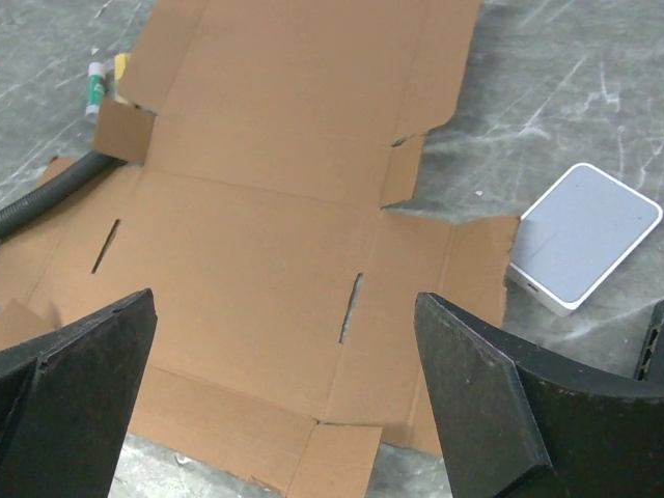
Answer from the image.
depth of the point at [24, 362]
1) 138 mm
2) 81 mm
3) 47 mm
2
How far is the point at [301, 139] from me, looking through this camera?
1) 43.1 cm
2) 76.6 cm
1
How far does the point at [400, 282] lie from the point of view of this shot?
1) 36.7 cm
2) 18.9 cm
1
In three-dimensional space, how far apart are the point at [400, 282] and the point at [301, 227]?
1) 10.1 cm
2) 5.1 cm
1
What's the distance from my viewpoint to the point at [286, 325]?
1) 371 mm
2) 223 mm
1
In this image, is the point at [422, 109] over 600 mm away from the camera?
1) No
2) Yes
1
